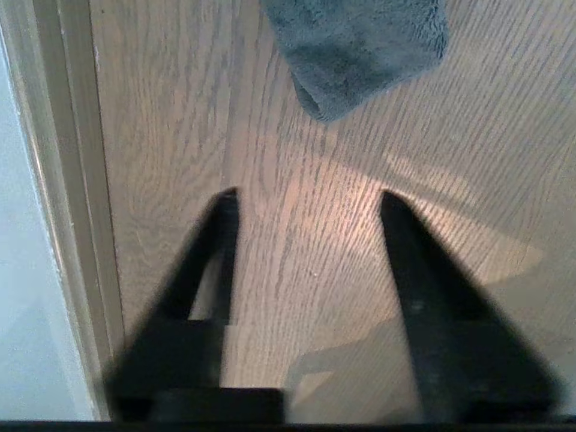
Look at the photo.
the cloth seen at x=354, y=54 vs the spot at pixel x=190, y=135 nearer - the cloth seen at x=354, y=54
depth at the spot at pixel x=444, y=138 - 0.31 meters
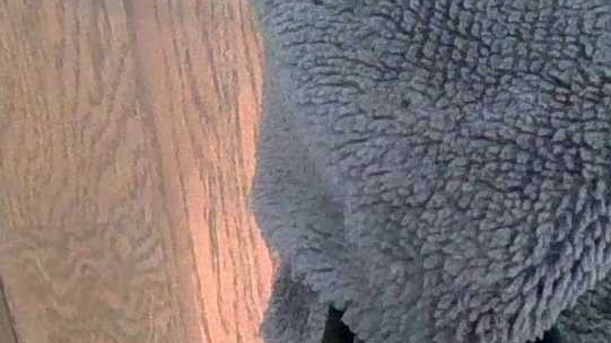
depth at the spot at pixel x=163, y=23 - 0.47 meters
